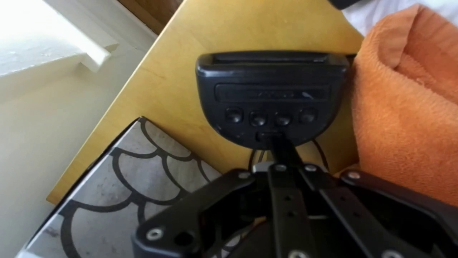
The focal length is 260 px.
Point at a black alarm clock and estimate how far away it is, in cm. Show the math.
Pixel: (271, 77)
Edges: (200, 101), (340, 98)
Size in pixels = √((340 - 200)² + (101 - 98)²) = 140 px
True size ≈ 8.5 cm
Depth = focal length · true size / size in pixels = 260 · 8.5 / 140 = 15.8 cm
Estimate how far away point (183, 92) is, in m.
0.208
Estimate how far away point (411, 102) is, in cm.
14.8
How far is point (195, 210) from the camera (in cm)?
9.6
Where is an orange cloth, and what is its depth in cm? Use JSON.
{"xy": [404, 118], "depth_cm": 15.3}
